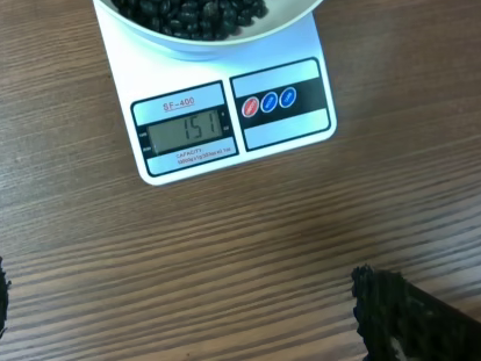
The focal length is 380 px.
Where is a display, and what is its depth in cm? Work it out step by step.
Position in the image: (191, 129)
Opposite edges: (151, 140), (219, 122)
Size in pixels = sqrt((219 - 151)^2 + (140 - 122)^2) = 70 px
Real size: about 5.0 cm
Depth = focal length * real size / size in pixels = 380 * 5.0 / 70 = 27.1 cm
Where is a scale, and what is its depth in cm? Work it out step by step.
Position in the image: (219, 112)
Opposite edges: (119, 98), (321, 47)
Size in pixels = sqrt((321 - 119)^2 + (98 - 47)^2) = 208 px
Real size: about 15.1 cm
Depth = focal length * real size / size in pixels = 380 * 15.1 / 208 = 27.6 cm
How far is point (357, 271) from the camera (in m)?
0.30
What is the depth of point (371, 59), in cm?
30.3
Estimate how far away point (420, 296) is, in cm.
7.7
